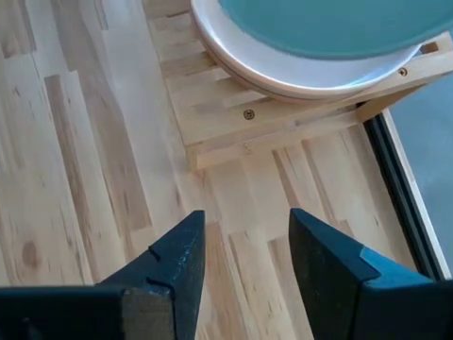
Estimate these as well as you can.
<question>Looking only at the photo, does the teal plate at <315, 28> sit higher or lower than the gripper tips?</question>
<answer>Higher</answer>
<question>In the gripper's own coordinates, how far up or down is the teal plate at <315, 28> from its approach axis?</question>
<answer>7.1 centimeters up</answer>
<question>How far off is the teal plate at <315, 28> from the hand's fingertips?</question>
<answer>Approximately 13.2 centimeters</answer>
